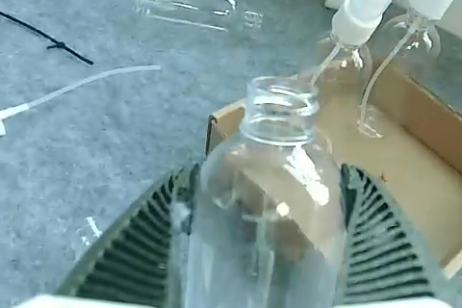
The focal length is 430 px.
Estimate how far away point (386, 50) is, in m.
0.30
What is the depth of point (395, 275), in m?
0.08
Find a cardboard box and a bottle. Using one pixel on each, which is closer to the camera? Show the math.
Cardboard box: at (457, 183), depth ≈ 31.3 cm
Bottle: at (406, 43), depth ≈ 28.2 cm
Compare the depths: 28.2 < 31.3
Closer: bottle
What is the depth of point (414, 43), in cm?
27.9
